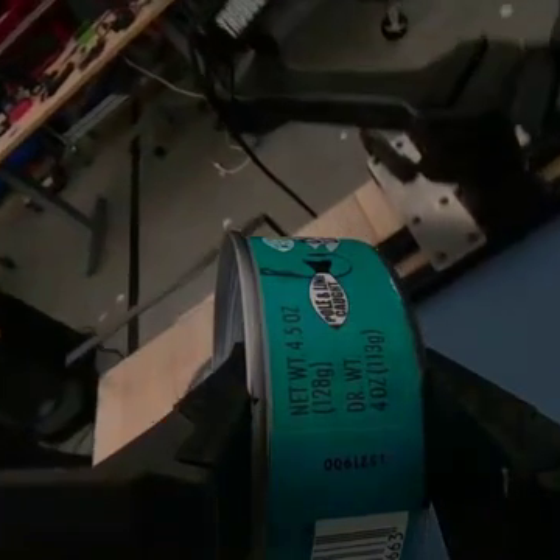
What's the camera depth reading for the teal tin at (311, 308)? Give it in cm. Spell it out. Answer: nine centimetres
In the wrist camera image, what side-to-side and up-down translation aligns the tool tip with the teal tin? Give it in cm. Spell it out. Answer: left one centimetre, then up two centimetres
